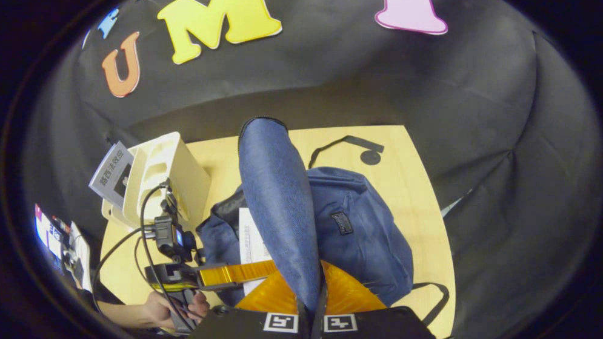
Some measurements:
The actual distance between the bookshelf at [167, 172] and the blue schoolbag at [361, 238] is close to 427 millimeters.
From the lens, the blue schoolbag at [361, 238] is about 325 millimeters away.
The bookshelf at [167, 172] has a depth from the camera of 366 millimeters.
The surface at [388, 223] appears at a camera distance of 331 millimeters.
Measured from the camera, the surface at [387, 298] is 242 millimeters away.
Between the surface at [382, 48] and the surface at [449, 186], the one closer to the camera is the surface at [382, 48].
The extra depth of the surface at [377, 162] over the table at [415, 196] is 86 millimeters.
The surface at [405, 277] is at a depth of 258 millimeters.
